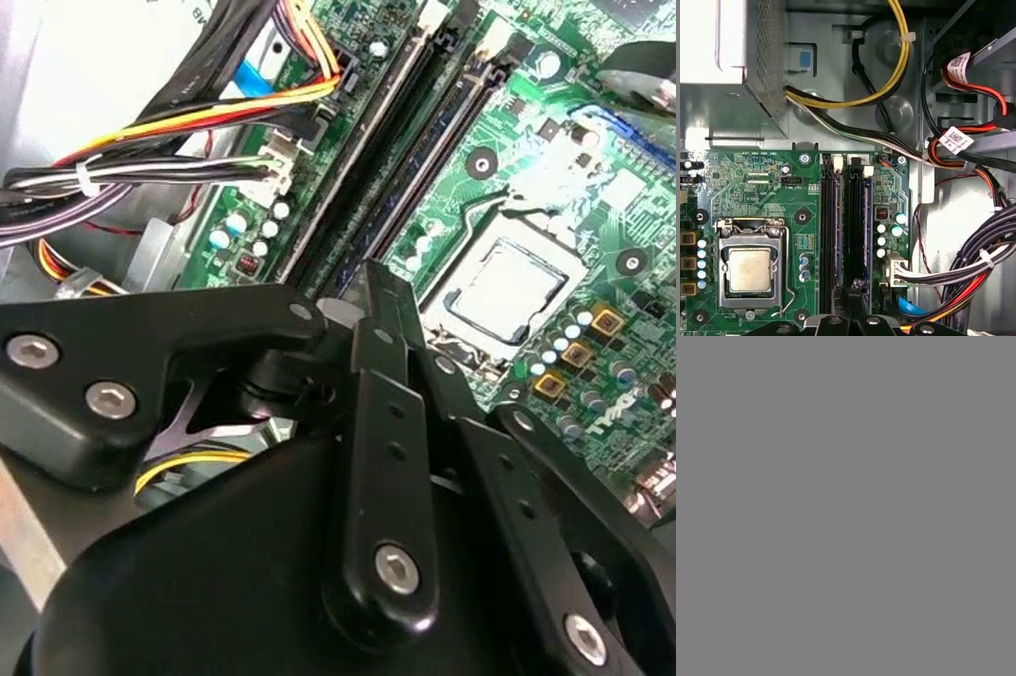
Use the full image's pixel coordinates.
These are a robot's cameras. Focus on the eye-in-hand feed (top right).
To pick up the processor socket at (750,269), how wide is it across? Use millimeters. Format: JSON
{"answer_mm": 32}
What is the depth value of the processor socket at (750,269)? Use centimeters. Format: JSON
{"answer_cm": 22.5}
